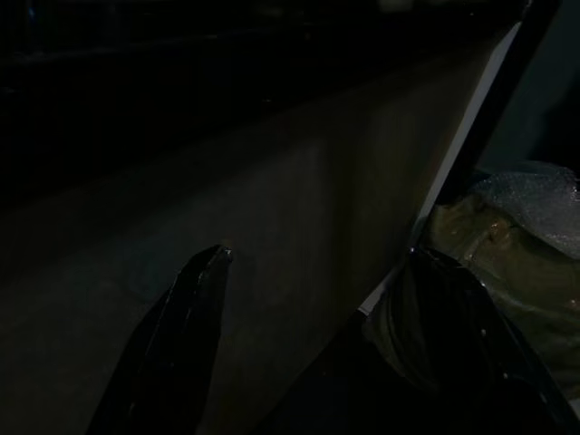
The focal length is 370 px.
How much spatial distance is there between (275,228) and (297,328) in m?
0.301

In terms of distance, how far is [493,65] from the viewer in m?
0.757

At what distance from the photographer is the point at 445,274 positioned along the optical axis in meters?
0.092

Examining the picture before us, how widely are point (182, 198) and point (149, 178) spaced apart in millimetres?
34

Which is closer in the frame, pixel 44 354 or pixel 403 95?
pixel 44 354

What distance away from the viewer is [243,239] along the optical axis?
13.31 inches

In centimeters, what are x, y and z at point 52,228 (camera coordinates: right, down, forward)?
(-12.1, 0.9, 18.4)

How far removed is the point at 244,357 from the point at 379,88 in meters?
0.373

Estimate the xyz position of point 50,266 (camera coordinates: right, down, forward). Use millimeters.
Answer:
(-129, 30, 195)

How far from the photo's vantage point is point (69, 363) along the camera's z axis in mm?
242

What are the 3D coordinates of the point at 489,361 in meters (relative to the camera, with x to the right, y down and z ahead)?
(0.037, 0.029, 0.070)

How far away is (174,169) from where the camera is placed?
22.8 cm

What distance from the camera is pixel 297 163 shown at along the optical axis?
13.59 inches

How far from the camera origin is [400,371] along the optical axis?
878 mm

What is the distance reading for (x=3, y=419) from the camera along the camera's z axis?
0.730ft

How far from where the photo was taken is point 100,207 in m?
0.199

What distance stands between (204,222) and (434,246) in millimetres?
661

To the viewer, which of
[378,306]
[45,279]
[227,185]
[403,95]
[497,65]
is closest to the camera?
[45,279]

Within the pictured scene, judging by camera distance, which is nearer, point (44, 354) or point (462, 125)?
point (44, 354)

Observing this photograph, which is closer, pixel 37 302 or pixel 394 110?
pixel 37 302

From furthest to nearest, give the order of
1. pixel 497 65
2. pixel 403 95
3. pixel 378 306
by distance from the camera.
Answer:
pixel 378 306 → pixel 497 65 → pixel 403 95

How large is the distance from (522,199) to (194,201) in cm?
76.0

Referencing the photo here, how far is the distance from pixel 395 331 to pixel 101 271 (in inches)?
31.60
